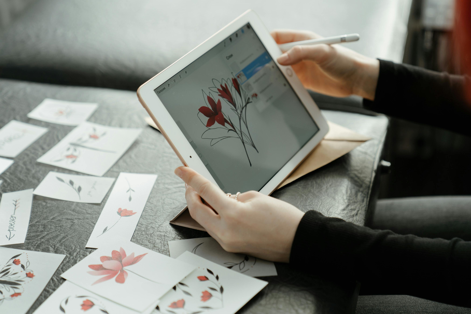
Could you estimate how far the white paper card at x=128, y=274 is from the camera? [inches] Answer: I'd estimate 19.4 in.
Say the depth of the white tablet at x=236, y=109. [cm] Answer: It's roughly 59.2 cm from the lens.
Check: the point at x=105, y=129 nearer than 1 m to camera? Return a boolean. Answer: True
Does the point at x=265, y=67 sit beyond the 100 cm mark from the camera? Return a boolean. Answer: False
